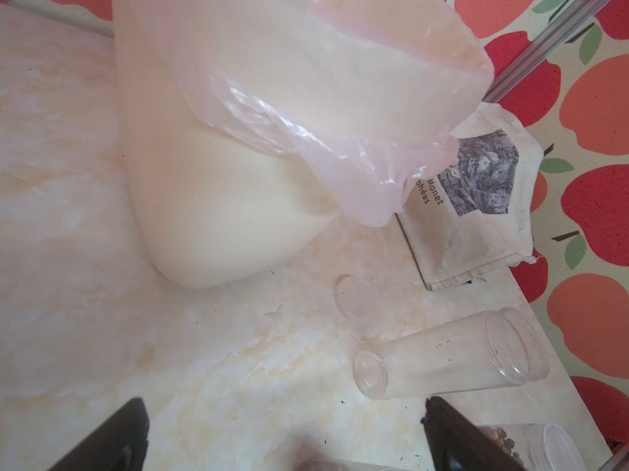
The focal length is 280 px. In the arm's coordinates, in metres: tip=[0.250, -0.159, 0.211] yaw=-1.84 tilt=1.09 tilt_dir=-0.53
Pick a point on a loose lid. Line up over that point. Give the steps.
Loose lid: at (351, 297)
Where the gripper would land: (186, 428)
Error right in the image ≈ 0.197 m
Error up in the image ≈ 0.149 m
Image right, in the arm's axes = (cos(yaw), sin(yaw)) = (cos(-1.84), sin(-1.84)) = (-0.266, -0.964)
Image up, in the arm's axes = (-sin(yaw), cos(yaw)) = (0.964, -0.266)
Move = error right × image right + error up × image up = 0.197 × (-0.266, -0.964) + 0.149 × (0.964, -0.266) = (0.091, -0.230) m
New position = tip + move = (0.250, -0.159) + (0.091, -0.230) = (0.341, -0.389) m
Length of the move = √(0.091² + (-0.230)²) = 0.247 m
Lined up to begin with (within 0.02 m)? 0.247 ≥ 0.02, so no
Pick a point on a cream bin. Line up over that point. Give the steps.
Cream bin: at (220, 220)
Where the gripper would land: (186, 428)
Error right in the image ≈ -0.021 m, after correcting for the viewing angle (in raw pixels, the point is right of the landing spot)
Error up in the image ≈ 0.103 m
Image right, in the arm's axes = (cos(yaw), sin(yaw)) = (cos(-1.84), sin(-1.84)) = (-0.266, -0.964)
Image up, in the arm's axes = (-sin(yaw), cos(yaw)) = (0.964, -0.266)
Move = error right × image right + error up × image up = -0.021 × (-0.266, -0.964) + 0.103 × (0.964, -0.266) = (0.105, -0.007) m
New position = tip + move = (0.250, -0.159) + (0.105, -0.007) = (0.355, -0.166) m
Length of the move = √(0.105² + (-0.007)²) = 0.105 m
Lined up to begin with (within 0.02 m)? 0.105 ≥ 0.02, so no
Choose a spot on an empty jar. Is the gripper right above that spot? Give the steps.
Empty jar: at (452, 355)
Where the gripper would land: (186, 428)
Error right in the image ≈ 0.191 m
Error up in the image ≈ 0.049 m
Image right, in the arm's axes = (cos(yaw), sin(yaw)) = (cos(-1.84), sin(-1.84)) = (-0.266, -0.964)
Image up, in the arm's axes = (-sin(yaw), cos(yaw)) = (0.964, -0.266)
Move = error right × image right + error up × image up = 0.191 × (-0.266, -0.964) + 0.049 × (0.964, -0.266) = (-0.004, -0.197) m
New position = tip + move = (0.250, -0.159) + (-0.004, -0.197) = (0.246, -0.356) m
Length of the move = √((-0.004)² + (-0.197)²) = 0.197 m
Lined up (within 0.02 m)? 0.197 ≥ 0.02, so no
